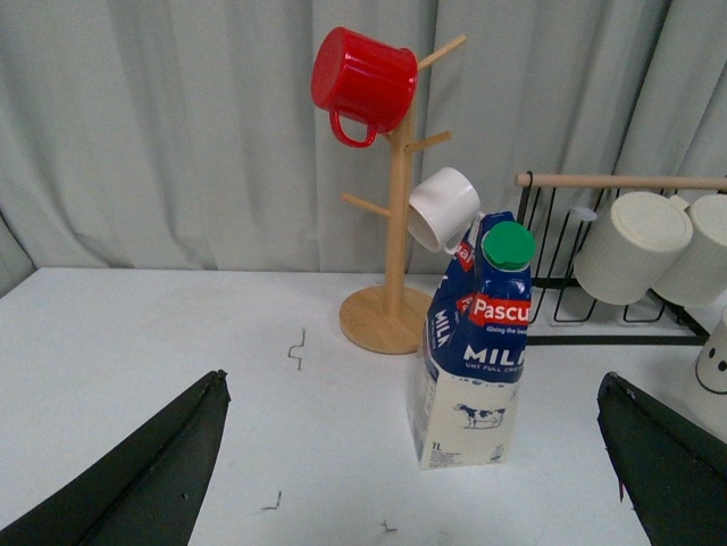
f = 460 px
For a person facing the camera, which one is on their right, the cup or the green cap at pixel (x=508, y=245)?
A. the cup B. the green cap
A. the cup
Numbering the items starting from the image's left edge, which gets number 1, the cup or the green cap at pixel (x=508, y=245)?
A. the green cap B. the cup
B. the cup
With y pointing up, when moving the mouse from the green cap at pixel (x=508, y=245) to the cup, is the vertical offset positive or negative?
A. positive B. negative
A. positive
